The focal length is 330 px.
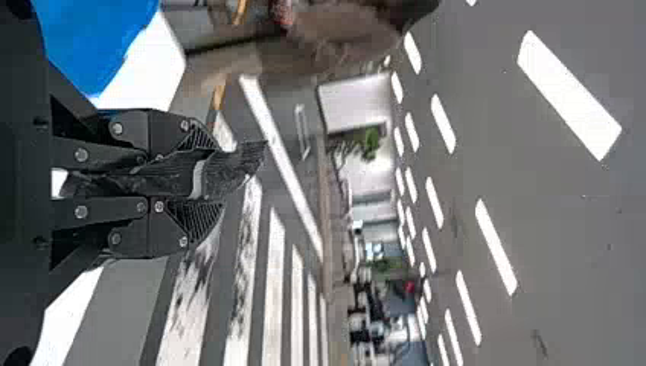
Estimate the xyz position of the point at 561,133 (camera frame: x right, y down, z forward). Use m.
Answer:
(1.841, -0.379, 2.589)

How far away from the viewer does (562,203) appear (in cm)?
271.8

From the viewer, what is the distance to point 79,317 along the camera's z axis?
0.425 meters

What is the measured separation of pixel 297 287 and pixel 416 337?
8.671 m

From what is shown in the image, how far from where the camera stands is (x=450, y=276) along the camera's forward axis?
7010 millimetres

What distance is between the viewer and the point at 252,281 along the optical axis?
2.970 metres

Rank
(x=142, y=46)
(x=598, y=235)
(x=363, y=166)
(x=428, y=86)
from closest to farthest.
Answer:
(x=142, y=46) < (x=598, y=235) < (x=428, y=86) < (x=363, y=166)

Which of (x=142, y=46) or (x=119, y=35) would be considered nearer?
(x=119, y=35)

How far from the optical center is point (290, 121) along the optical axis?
5.909 meters

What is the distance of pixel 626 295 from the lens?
2.167 m

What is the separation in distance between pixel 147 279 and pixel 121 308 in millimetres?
206

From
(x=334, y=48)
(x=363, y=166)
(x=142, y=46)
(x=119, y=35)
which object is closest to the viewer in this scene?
(x=119, y=35)

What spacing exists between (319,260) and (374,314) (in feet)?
13.400

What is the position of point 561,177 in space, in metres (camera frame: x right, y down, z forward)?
(1.902, -0.031, 2.676)

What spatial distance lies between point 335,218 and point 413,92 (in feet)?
11.419

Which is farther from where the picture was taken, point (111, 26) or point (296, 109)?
point (296, 109)

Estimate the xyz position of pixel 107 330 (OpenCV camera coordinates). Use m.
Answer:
(-0.923, 0.622, 1.371)

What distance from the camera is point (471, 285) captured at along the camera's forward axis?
577.8 cm

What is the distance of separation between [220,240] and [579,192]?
8.981 ft

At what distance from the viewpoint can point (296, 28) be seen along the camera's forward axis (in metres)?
1.317

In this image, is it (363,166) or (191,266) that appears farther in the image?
(363,166)

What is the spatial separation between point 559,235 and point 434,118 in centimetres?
404.5

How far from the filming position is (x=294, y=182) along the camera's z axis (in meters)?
5.464
